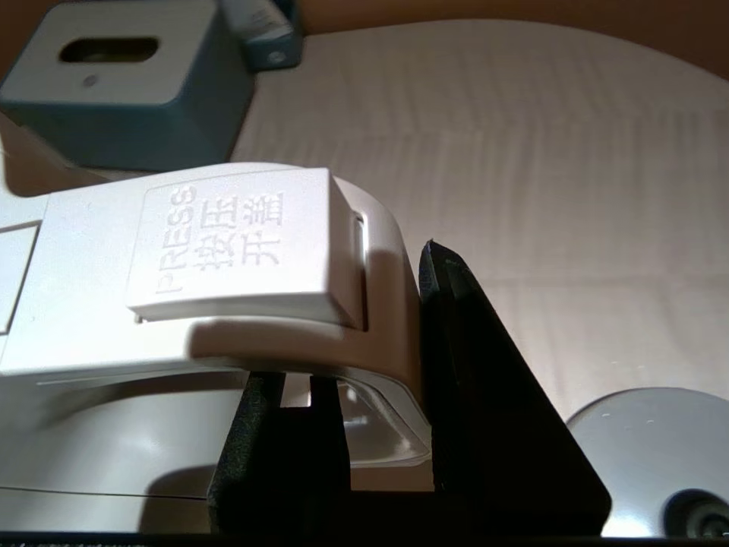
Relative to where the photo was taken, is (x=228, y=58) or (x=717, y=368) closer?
(x=717, y=368)

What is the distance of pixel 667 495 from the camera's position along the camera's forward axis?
26.2cm

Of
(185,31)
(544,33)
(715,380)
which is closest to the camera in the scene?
(715,380)

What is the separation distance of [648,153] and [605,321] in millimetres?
132

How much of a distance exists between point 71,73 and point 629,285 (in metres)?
0.42

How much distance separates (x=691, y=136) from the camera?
35.7 cm

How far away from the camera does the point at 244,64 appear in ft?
1.43

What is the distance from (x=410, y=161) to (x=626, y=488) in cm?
25.4

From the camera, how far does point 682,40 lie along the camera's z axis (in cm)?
46.5

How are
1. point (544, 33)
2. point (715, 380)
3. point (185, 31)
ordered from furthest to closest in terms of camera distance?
point (544, 33) > point (185, 31) > point (715, 380)

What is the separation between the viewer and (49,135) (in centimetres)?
38.3

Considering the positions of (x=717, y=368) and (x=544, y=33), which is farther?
(x=544, y=33)

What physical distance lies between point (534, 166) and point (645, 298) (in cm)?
11.7

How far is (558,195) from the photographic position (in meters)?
0.35

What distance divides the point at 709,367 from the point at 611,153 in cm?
15.6

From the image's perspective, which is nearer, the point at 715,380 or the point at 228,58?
the point at 715,380

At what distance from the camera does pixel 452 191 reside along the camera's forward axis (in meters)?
0.36

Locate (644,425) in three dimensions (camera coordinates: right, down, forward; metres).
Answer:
(0.156, 0.085, 0.280)

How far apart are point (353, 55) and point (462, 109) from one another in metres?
0.12

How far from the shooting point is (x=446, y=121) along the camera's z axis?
1.282ft

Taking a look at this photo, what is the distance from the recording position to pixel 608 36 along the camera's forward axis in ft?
1.45

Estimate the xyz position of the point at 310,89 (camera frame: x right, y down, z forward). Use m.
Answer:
(-0.048, -0.161, 0.429)

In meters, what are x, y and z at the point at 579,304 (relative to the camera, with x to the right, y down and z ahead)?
(0.137, 0.020, 0.321)
